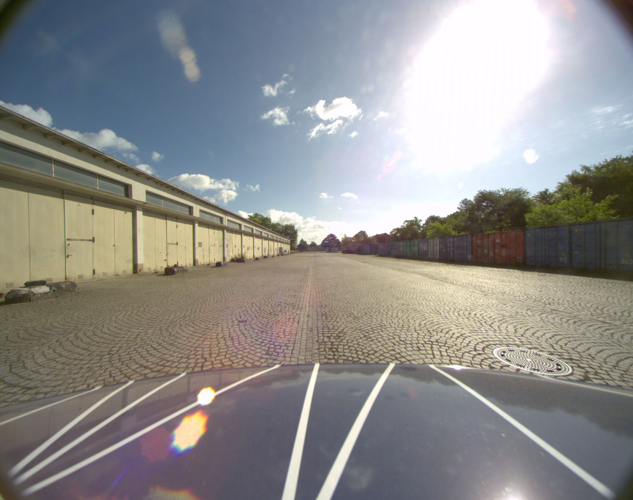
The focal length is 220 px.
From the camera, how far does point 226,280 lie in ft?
36.5

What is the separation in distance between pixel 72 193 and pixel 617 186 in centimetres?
4821

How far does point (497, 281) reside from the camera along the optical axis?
32.6 ft

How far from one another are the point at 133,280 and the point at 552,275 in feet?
68.6

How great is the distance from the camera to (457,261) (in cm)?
2218

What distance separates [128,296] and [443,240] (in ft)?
86.4

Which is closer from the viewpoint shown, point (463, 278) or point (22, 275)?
point (22, 275)

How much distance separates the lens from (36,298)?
591cm

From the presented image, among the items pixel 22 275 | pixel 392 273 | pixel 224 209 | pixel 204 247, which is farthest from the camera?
pixel 224 209

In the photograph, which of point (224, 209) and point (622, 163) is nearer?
point (224, 209)

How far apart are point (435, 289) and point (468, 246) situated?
49.3 feet

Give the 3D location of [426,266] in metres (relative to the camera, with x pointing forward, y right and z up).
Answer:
(18.18, 8.88, -1.15)

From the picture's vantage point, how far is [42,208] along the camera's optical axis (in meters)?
8.04

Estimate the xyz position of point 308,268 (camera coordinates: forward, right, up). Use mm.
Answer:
(19091, -783, -1352)

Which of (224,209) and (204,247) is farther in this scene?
(224,209)

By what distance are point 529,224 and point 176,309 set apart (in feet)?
90.5

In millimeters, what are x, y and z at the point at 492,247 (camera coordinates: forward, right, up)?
(17725, 13960, 416)

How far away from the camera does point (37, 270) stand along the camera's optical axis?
310 inches

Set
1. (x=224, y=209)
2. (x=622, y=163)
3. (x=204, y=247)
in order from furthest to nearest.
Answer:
(x=622, y=163) > (x=224, y=209) > (x=204, y=247)

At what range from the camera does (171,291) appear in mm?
8192

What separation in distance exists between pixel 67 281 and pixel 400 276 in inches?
594

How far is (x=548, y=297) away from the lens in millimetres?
7001

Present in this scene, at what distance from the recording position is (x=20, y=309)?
558 cm
